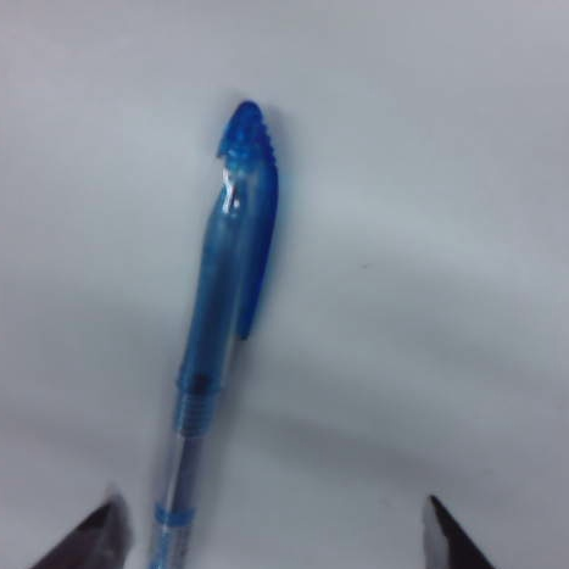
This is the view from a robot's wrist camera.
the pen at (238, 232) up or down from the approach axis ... up
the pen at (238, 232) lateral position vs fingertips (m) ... left 0.012
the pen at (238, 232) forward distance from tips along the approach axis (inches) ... 2.1
